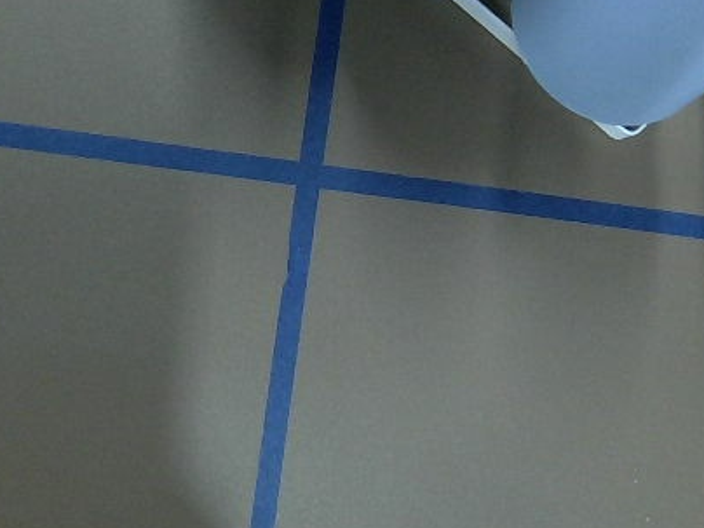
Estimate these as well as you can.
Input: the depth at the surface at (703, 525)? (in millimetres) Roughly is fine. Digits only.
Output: 351
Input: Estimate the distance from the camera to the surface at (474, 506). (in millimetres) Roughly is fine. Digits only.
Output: 345
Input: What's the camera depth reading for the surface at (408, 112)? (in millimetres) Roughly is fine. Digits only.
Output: 338
